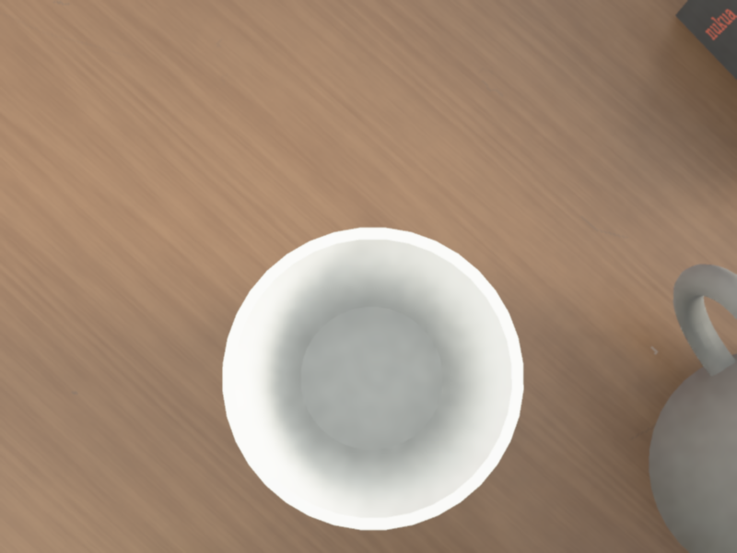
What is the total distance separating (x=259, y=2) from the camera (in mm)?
441

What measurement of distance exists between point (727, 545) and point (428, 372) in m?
0.123

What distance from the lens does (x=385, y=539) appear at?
0.423m

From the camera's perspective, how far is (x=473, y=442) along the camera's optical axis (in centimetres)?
34.4

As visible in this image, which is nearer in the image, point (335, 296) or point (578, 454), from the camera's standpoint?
point (335, 296)

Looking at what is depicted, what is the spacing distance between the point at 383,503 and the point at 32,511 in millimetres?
155

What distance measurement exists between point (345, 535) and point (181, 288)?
0.107m

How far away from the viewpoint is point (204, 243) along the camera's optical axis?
433mm

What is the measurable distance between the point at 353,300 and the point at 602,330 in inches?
3.68

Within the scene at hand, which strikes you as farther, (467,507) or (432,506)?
(467,507)

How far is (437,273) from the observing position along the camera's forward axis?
343 mm

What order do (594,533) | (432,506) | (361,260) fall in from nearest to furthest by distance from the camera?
(432,506) < (361,260) < (594,533)

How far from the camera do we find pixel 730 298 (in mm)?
342

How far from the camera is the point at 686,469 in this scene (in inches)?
14.79

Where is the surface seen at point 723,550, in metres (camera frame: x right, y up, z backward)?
(0.107, -0.082, -0.354)

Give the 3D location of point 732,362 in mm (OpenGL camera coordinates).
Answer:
(123, -29, -398)

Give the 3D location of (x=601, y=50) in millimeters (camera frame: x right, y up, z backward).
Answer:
(87, 84, -439)

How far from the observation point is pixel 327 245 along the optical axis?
1.064ft

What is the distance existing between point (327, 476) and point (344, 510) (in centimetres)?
3.7

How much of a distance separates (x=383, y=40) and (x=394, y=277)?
111 millimetres

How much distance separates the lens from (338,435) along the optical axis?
0.423 m

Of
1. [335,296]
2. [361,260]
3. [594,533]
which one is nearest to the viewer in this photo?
[361,260]

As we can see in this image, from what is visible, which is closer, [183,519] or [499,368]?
[499,368]
